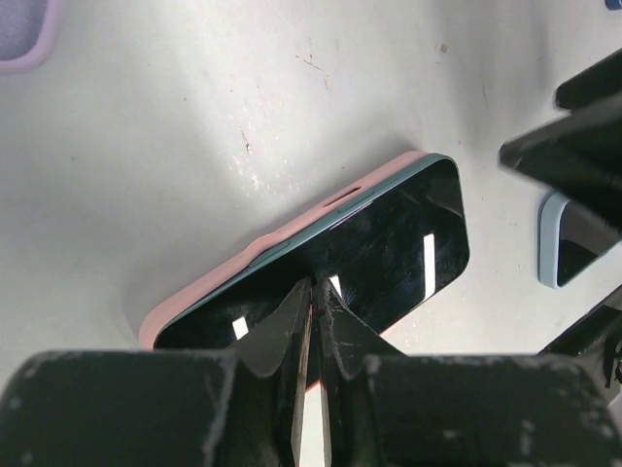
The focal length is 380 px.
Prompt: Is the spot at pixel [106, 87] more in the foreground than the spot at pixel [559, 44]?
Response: yes

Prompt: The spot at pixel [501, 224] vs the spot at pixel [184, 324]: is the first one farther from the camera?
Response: yes

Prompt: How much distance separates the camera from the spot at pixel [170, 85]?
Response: Roughly 12.4 cm from the viewpoint.

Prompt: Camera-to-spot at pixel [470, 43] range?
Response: It's 18.2 cm away.

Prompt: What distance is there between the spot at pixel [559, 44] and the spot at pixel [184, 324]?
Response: About 24.7 cm, straight-line.

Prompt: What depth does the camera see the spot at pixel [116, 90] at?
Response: It's about 11.7 cm away.

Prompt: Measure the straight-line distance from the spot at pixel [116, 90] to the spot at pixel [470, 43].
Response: 16.0 cm or so.

